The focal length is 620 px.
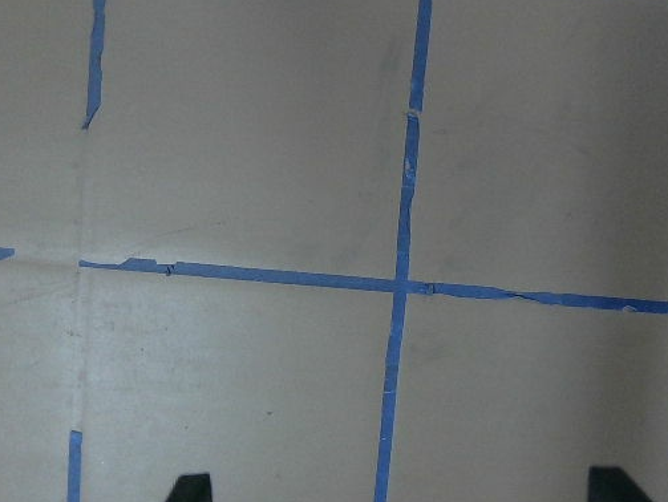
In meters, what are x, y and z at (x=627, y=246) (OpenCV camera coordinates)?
(0.222, -0.004, 0.462)

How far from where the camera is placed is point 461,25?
1.493ft

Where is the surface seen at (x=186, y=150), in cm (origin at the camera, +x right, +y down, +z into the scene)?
(-11.0, -7.5, 46.7)

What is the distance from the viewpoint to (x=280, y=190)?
18.39 inches

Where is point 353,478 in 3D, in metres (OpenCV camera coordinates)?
(0.016, 0.178, 0.479)

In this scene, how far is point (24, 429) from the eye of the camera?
19.05 inches

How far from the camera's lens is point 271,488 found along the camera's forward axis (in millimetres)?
482

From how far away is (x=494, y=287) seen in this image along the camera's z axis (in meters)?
0.467

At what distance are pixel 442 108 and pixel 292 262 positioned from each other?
161 mm

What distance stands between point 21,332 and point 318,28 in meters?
0.323

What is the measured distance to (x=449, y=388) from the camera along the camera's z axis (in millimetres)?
473

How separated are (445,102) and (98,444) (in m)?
0.374

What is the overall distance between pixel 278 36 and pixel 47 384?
319 millimetres

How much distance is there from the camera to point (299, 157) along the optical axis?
1.525 feet

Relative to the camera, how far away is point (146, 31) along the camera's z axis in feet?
1.518

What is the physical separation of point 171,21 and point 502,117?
255 millimetres

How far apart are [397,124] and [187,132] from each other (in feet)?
0.515

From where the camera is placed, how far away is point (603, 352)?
1.534 feet
